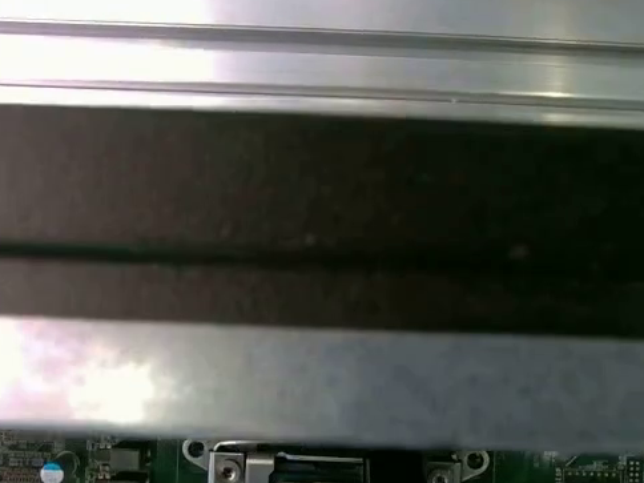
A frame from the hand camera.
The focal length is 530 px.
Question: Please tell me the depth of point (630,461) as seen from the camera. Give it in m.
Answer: roughly 0.169 m

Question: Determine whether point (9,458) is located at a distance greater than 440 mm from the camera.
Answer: nope

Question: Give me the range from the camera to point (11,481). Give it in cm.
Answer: roughly 18.3 cm

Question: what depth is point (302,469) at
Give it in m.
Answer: roughly 0.171 m

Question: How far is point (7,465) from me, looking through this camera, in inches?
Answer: roughly 7.2 in

